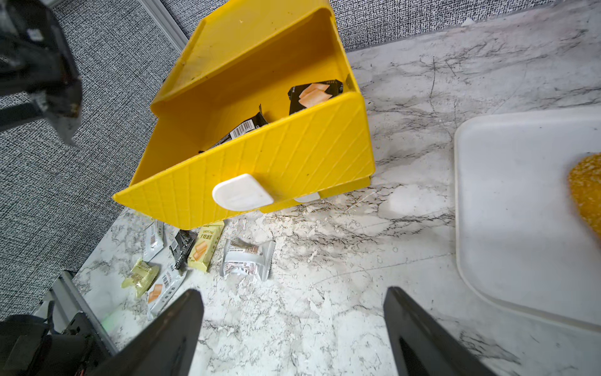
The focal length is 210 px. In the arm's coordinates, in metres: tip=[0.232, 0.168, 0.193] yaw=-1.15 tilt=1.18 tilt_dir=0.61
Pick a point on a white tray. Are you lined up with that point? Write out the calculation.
White tray: pixel (529, 249)
Where the gripper would land, going straight down: (364, 338)
Error right in the image ≈ 0.171 m
Error up in the image ≈ 0.062 m
Image right, in the arm's axes = (cos(yaw), sin(yaw)) = (cos(-1.15), sin(-1.15)) = (0.408, -0.913)
Image up, in the arm's axes = (-sin(yaw), cos(yaw)) = (0.913, 0.408)
Move = error right × image right + error up × image up = 0.171 × (0.408, -0.913) + 0.062 × (0.913, 0.408) = (0.126, -0.131) m
Goal = tip + move = (0.232, 0.168) + (0.126, -0.131) = (0.358, 0.037) m
Distance to move = √(0.126² + (-0.131)²) = 0.182 m
Lined up (within 0.02 m)? 0.182 ≥ 0.02, so no
